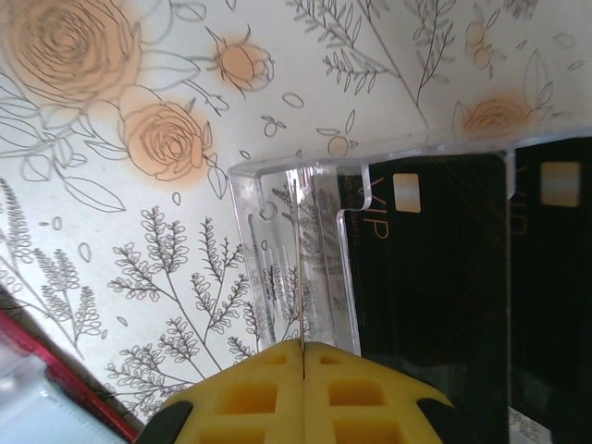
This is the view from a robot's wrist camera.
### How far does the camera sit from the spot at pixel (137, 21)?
11.8 cm

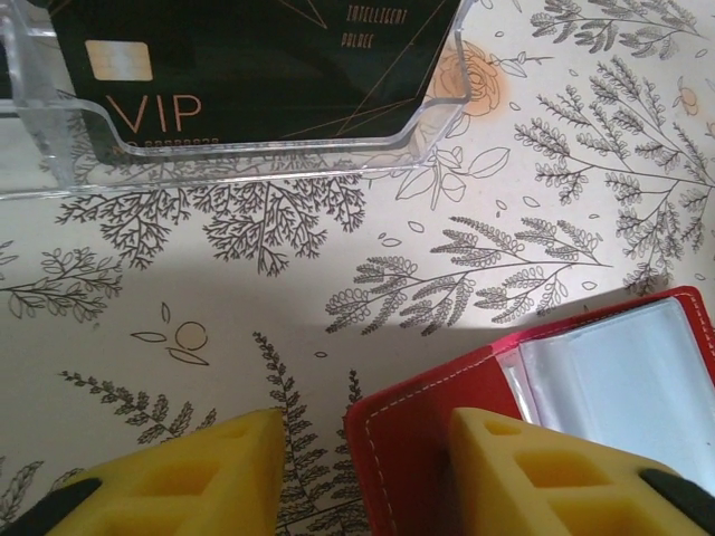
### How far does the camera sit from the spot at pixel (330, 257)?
12.5 cm

